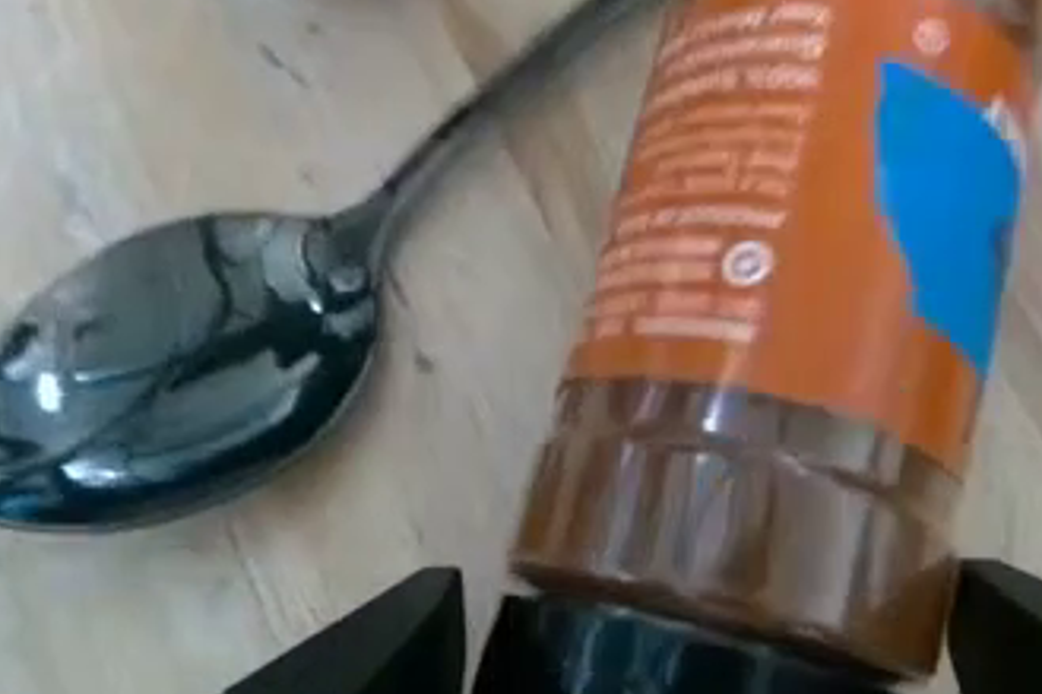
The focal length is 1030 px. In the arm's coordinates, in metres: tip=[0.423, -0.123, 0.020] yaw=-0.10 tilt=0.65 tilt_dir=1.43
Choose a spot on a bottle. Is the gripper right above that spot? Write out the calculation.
Bottle: pixel (787, 340)
Where the gripper would land: (698, 595)
Gap right in the image ≈ 0.006 m
Gap up in the image ≈ 0.020 m
Image right, in the arm's axes = (cos(yaw), sin(yaw)) = (cos(-0.10), sin(-0.10)) = (0.995, -0.100)
Image up, in the arm's axes = (-sin(yaw), cos(yaw)) = (0.100, 0.995)
Move = gap right × image right + gap up × image up = 0.006 × (0.995, -0.100) + 0.020 × (0.100, 0.995) = (0.008, 0.019) m
New position = tip + move = (0.423, -0.123) + (0.008, 0.019) = (0.431, -0.104) m
Length of the move = √(0.008² + 0.019²) = 0.021 m
Lined up (within 0.02 m)? 0.021 ≥ 0.02, so no
